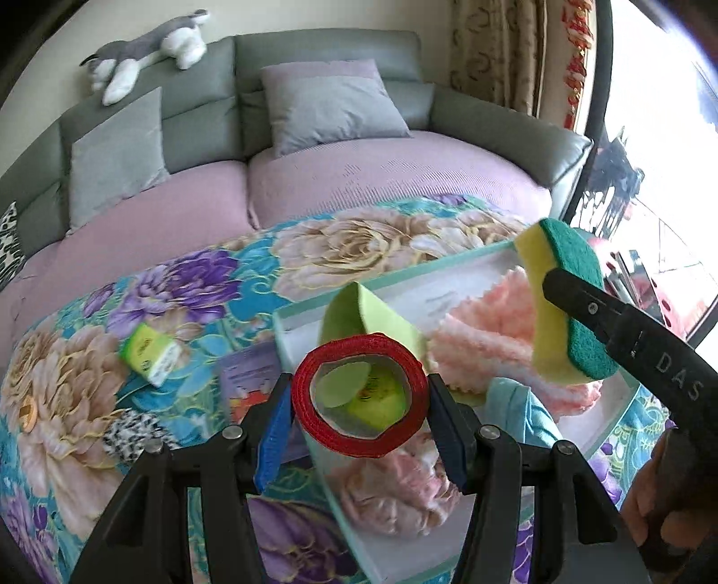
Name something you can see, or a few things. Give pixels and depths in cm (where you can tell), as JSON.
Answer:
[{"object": "shallow green-rimmed box", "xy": [405, 274], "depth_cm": 25.8}, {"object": "plush dog", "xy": [148, 50]}, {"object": "flowered blanket", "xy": [180, 292], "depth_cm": 28.4}, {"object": "lime green cloth", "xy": [359, 310]}, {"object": "pink fluffy cloth", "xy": [485, 342], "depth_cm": 18.8}, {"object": "small green packet", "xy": [151, 355], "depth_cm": 20.1}]

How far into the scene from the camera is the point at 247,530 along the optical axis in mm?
43

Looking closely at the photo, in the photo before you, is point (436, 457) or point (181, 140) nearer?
point (436, 457)

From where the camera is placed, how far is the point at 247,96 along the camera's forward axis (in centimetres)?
66.7

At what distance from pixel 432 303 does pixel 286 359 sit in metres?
0.15

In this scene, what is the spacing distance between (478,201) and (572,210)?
2.602 ft

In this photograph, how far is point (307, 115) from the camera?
23.55 inches

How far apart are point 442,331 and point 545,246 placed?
104mm

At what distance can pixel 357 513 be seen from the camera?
5.35 inches

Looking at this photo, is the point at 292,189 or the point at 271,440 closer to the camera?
the point at 271,440

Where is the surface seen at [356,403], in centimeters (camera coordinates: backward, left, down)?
(-17.8, 0.1, 6.3)

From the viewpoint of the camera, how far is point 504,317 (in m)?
0.21

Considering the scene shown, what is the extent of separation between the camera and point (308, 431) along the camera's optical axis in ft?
0.34

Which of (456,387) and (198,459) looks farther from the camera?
(456,387)

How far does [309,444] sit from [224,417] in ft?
0.28

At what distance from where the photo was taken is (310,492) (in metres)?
0.16

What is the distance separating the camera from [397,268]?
12.02 inches

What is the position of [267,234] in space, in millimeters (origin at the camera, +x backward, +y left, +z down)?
(-358, 125, -103)
